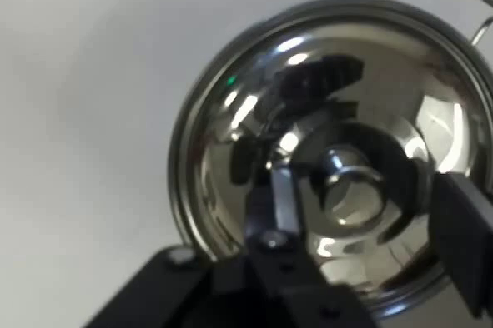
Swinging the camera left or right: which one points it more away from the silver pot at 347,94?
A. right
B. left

B. left

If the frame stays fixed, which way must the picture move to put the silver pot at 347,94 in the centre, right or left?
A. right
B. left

B. left

